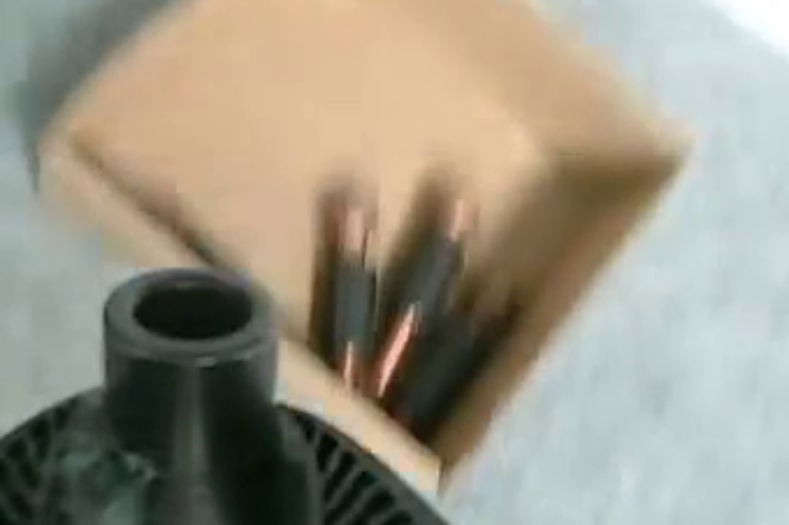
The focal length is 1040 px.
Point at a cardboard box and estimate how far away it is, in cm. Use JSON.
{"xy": [356, 45], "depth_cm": 38.7}
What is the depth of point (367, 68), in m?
0.385
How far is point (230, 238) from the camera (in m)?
0.354
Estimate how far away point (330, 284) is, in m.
0.354
